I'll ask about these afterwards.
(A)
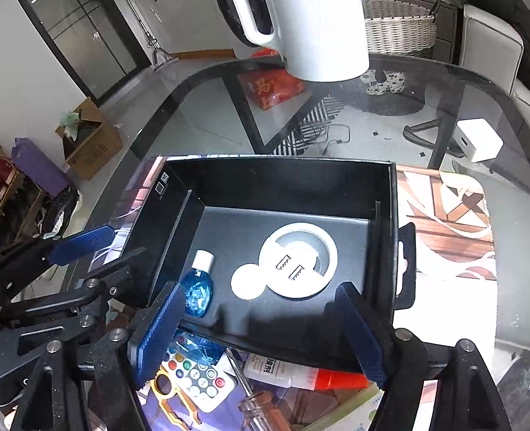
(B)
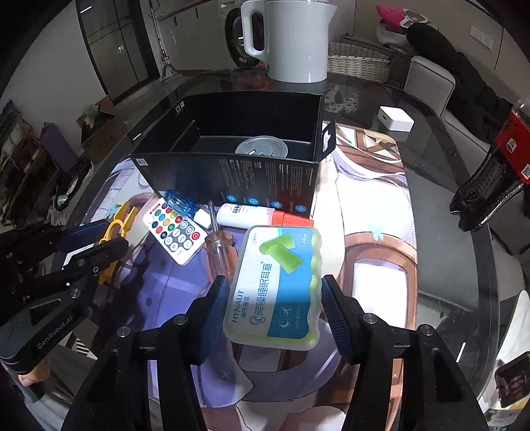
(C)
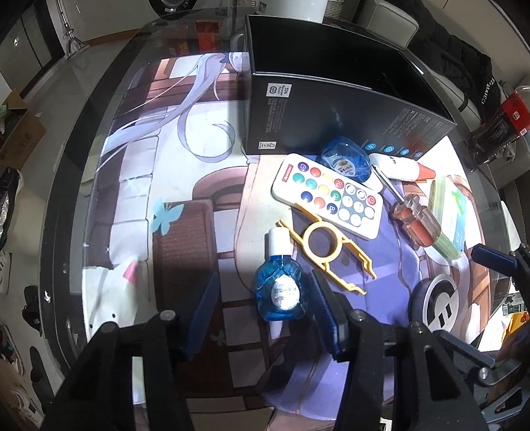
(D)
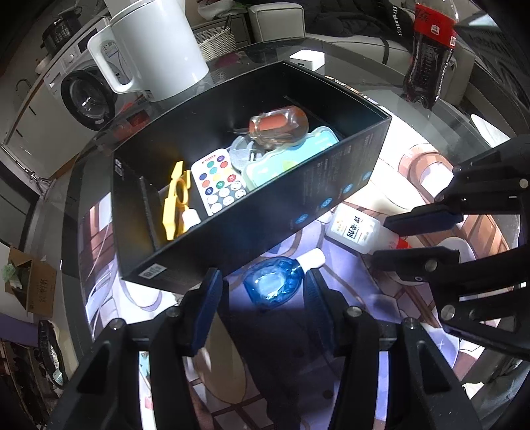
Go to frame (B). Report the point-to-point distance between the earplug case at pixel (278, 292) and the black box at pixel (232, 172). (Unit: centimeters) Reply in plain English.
Roughly 9.7 centimetres.
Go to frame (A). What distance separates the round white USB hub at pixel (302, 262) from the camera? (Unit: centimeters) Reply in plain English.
Depth: 17.1 centimetres.
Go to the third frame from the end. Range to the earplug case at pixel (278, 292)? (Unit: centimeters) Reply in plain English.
Maybe 10.7 centimetres.
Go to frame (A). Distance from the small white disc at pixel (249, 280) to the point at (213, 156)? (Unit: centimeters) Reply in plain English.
10.0 centimetres or so.
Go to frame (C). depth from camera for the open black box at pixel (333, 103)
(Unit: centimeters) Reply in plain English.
About 11.0 centimetres.
